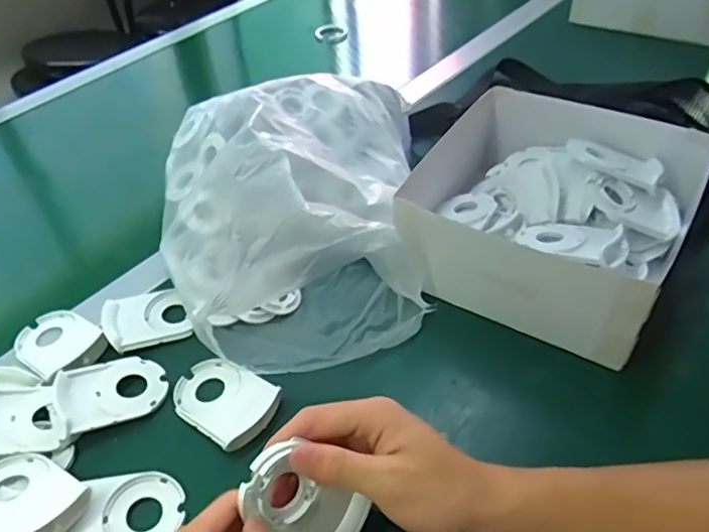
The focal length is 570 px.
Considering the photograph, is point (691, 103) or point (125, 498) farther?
point (691, 103)

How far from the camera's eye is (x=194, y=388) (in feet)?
1.451

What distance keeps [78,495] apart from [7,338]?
2.272m

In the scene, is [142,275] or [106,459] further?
[142,275]

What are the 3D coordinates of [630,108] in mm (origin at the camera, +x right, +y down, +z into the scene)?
(311, -178, 660)

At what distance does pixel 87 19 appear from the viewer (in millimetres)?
1777

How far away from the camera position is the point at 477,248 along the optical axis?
1.411 ft

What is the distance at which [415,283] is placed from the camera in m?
0.482

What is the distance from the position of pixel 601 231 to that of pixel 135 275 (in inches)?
15.99

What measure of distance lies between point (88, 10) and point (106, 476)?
5.841ft

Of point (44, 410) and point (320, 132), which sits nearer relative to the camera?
point (44, 410)

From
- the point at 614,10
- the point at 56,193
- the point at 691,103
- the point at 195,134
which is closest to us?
the point at 195,134

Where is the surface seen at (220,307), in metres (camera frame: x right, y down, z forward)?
(-0.107, 0.033, 0.454)

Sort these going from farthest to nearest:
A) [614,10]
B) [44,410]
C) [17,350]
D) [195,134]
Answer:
[614,10]
[195,134]
[17,350]
[44,410]

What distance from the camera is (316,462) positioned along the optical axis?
0.300 meters

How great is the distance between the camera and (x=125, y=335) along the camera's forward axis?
47.4 cm

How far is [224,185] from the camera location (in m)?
0.464

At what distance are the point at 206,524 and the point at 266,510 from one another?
0.120ft

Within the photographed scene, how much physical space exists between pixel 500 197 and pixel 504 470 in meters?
0.291

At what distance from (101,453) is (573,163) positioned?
1.481 ft

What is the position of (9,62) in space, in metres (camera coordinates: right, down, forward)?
(-1.123, -0.660, 1.822)

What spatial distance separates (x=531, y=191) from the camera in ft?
1.738

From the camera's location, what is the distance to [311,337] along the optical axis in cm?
47.8
